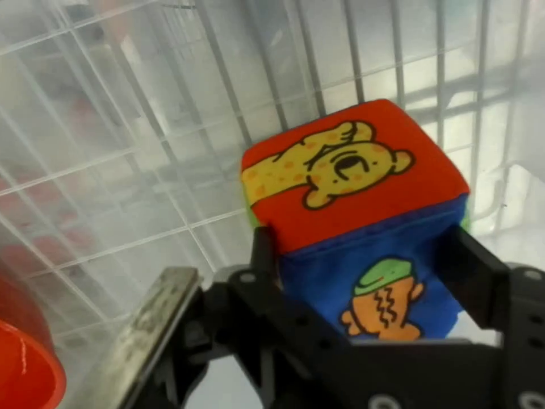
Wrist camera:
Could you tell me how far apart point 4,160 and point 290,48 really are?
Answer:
About 14.7 cm.
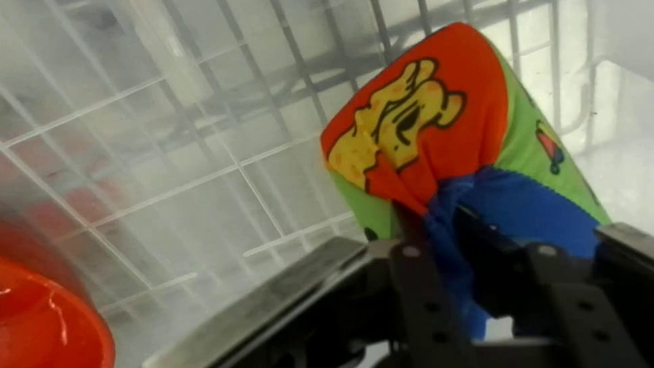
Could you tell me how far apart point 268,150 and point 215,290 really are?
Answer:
About 11.3 cm.
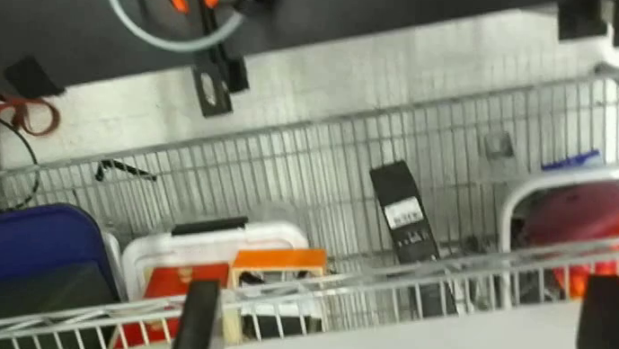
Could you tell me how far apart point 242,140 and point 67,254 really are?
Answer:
About 37.5 cm.
